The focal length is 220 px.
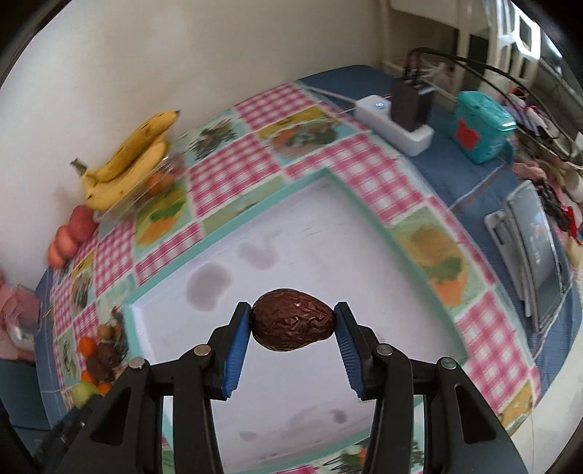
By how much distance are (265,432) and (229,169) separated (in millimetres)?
318

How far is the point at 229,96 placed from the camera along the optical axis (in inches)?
14.06

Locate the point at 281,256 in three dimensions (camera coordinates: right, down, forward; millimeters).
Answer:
(-9, 6, 224)

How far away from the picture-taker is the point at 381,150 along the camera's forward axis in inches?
9.63

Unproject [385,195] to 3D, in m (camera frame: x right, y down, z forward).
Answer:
(0.106, -0.061, 0.228)

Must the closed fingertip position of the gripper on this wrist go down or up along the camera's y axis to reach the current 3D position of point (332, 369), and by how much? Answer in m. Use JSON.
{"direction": "down", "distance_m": 0.067}

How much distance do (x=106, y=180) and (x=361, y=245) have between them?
398 millimetres

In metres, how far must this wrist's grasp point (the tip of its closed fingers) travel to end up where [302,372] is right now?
0.087

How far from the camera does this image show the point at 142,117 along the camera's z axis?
301mm

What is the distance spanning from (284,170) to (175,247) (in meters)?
0.167

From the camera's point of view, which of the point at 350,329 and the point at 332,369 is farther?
the point at 332,369

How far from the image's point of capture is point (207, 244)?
22.6 cm

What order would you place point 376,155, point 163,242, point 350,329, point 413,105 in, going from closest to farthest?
1. point 350,329
2. point 413,105
3. point 376,155
4. point 163,242

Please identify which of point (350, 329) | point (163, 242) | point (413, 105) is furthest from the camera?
point (163, 242)

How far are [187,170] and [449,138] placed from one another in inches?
16.55

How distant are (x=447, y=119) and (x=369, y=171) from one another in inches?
8.67

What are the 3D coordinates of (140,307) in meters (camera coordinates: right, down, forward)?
(-0.193, 0.073, 0.235)

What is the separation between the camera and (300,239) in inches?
8.92

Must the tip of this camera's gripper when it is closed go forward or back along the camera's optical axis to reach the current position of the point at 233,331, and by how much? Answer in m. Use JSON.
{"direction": "back", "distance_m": 0.040}

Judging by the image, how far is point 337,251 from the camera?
21.3cm

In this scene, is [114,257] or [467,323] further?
[114,257]

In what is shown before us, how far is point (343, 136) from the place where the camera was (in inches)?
10.43

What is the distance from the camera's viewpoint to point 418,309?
6.91 inches

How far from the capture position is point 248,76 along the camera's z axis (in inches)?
13.24

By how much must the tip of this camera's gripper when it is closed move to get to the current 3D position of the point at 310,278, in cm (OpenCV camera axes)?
(1.8, -1.1, 8.0)

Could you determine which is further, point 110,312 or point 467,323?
point 110,312

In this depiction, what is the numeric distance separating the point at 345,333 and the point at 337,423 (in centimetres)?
13.1
